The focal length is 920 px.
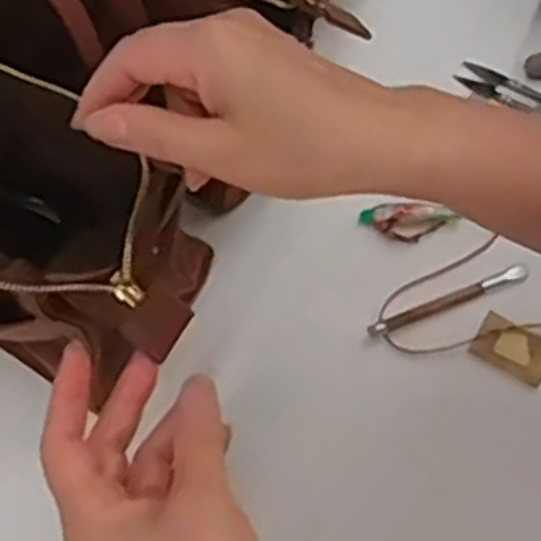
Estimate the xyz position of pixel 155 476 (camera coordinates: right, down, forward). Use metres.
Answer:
(-0.050, 0.089, 0.412)

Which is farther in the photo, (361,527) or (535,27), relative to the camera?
(535,27)

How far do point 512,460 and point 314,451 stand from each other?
118mm

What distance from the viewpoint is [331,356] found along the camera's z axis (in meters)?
0.585

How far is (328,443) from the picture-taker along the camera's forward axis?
57.4 centimetres

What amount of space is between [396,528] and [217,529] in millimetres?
234

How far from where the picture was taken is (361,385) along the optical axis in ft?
1.911

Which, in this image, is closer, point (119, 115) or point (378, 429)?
point (119, 115)

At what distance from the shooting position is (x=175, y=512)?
35.4cm

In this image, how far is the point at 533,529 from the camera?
551 millimetres

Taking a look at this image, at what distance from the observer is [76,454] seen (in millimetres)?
383

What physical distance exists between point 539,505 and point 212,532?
270 millimetres

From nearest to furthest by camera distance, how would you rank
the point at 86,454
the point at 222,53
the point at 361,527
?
1. the point at 222,53
2. the point at 86,454
3. the point at 361,527

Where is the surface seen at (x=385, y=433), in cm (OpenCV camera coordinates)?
(7.0, 9.8, 57.4)

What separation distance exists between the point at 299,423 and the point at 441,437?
86 millimetres

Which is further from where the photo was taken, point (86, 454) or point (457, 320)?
point (457, 320)

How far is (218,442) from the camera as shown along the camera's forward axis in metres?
0.387

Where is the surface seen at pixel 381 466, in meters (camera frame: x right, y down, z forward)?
(0.067, 0.117, 0.570)

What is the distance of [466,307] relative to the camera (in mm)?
591

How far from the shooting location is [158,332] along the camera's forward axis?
434 millimetres

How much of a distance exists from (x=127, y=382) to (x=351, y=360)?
200mm

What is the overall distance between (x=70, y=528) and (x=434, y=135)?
20.8 centimetres

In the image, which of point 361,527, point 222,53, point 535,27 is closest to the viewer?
point 222,53
